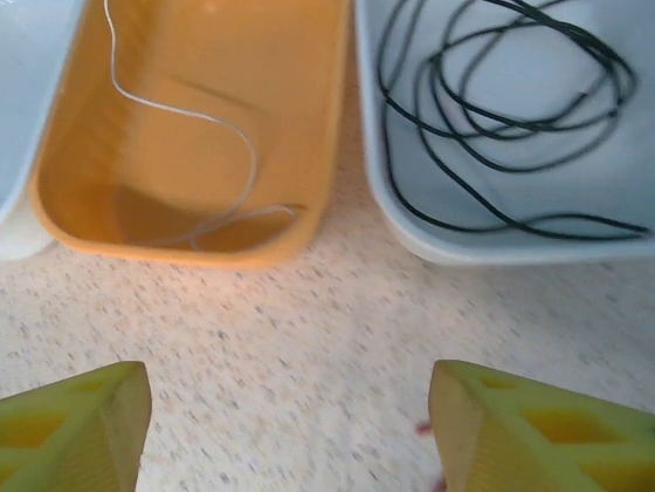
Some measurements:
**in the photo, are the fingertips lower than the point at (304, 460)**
no

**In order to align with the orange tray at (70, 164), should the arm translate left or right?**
left

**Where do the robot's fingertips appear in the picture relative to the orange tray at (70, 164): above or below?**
below

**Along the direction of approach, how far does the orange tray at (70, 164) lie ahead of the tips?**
about 0.184m

